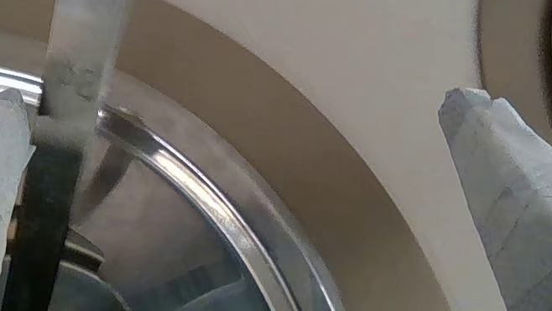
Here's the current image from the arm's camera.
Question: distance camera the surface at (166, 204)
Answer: 0.166 m

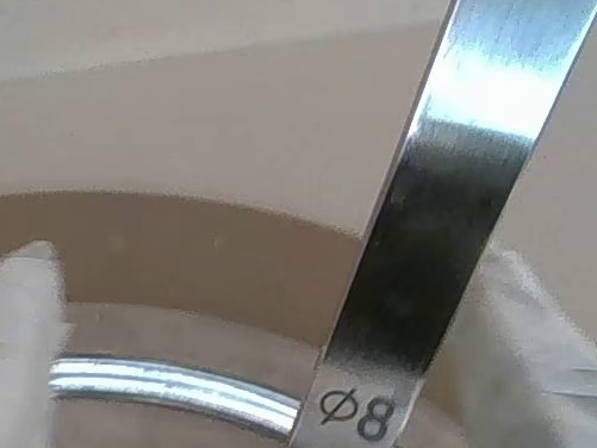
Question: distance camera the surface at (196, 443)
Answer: 0.139 m

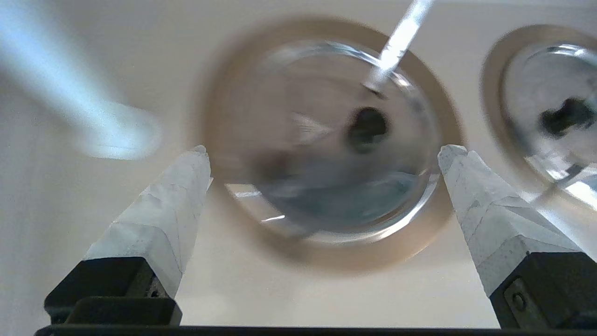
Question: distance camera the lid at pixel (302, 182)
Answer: 0.320 m

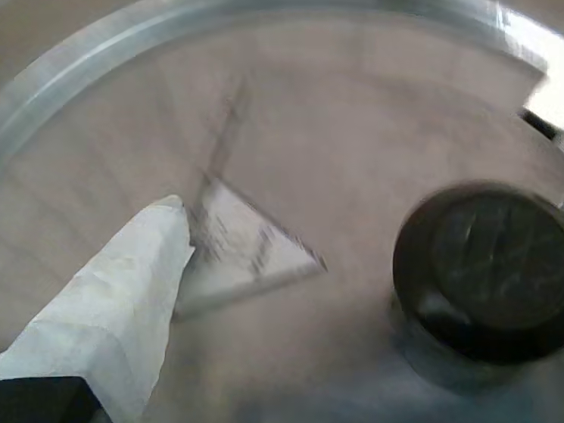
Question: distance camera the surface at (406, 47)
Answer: 0.177 m

